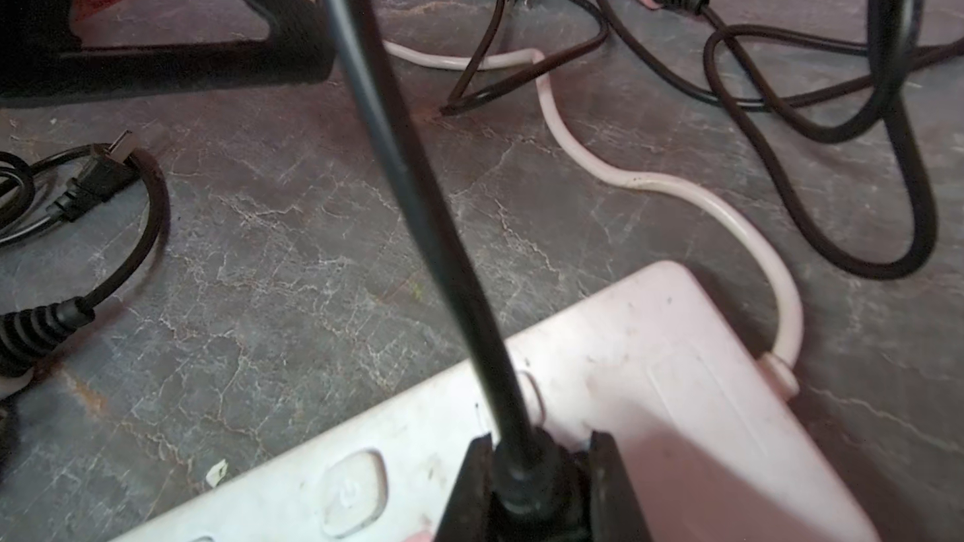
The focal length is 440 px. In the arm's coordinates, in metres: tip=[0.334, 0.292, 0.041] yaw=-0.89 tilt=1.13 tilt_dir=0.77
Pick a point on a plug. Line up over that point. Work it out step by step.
Plug: pixel (528, 475)
Where the gripper would land: (550, 468)
Gap right in the picture ≈ 0.001 m
Gap up in the picture ≈ -0.006 m
Picture right, in the arm's axes = (cos(yaw), sin(yaw)) = (cos(-0.89), sin(-0.89)) = (0.629, -0.777)
Picture up, in the arm's axes = (-sin(yaw), cos(yaw)) = (0.777, 0.629)
Move = gap right * picture right + gap up * picture up = 0.001 * (0.629, -0.777) + (-0.006) * (0.777, 0.629) = (-0.004, -0.005) m
Target = tip + move = (0.334, 0.292) + (-0.004, -0.005) = (0.330, 0.287) m
Length of the move = sqrt((-0.004)^2 + (-0.005)^2) = 0.006 m
Lined up already (within 0.02 m)? 0.006 < 0.02, so yes
